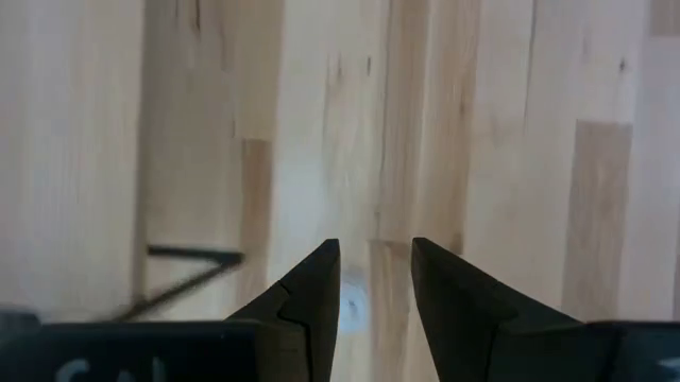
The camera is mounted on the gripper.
In camera coordinates, the spot at pixel (443, 231) has a depth of 30.5 centimetres.
The z-distance from the camera to the spot at pixel (389, 271) is 30.9 centimetres.
A string stretched from the spot at pixel (333, 61) to the spot at pixel (443, 231) would measure 18.2 centimetres.
